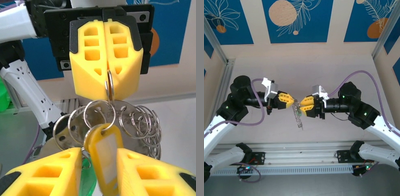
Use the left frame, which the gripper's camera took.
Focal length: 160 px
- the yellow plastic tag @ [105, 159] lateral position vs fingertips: Right 0.4 centimetres
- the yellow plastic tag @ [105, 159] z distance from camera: 8.7 centimetres
